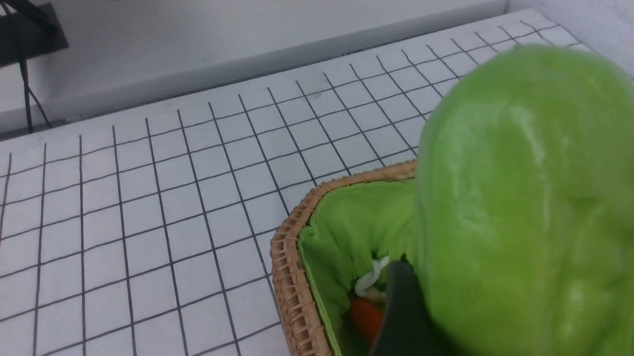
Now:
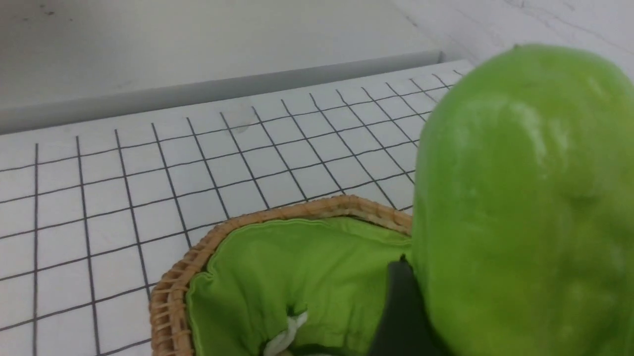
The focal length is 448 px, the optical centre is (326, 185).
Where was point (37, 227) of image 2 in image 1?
[160, 190]
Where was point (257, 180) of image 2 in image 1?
[334, 142]
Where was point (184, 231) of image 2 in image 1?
[277, 190]
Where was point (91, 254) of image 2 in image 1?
[206, 211]
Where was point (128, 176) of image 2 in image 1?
[225, 143]
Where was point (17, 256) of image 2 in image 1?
[148, 214]
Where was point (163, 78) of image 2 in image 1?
[243, 50]
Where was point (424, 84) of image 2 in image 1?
[490, 37]
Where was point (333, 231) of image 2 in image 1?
[408, 190]
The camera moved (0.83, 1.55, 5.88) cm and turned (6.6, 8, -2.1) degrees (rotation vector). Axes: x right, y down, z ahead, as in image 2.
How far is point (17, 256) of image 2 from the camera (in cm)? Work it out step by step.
Match in image 1: (148, 214)
Lens distortion: small
Without the rotation = (148, 214) rotated by (-6.6, -8, 2.1) degrees = (66, 262)
Disparity in x = 66 - 17 = 49 px
Pixels from centre = 66 - 326 = -260 px
Depth = (focal length × move right - pixels from centre × move ahead) / disparity = (448 × 0.83 - (-260) × 5.88) / 49 = (371.84 - (-1528.8)) / 49 = 1900.64 / 49 = 38.8 cm
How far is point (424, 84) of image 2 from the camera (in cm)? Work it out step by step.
Match in image 1: (490, 37)
Lens distortion: small
Without the rotation = (490, 37) rotated by (-6.6, -8, 2.1) degrees = (422, 102)
Disparity in y = 102 - 84 = 18 px
Pixels from centre = 102 - 185 = -83 px
Depth = (focal length × move down - pixels from centre × move ahead) / disparity = (448 × 1.55 - (-83) × 5.88) / 18 = (694.4 - (-488.04)) / 18 = 1182.44 / 18 = 65.7 cm
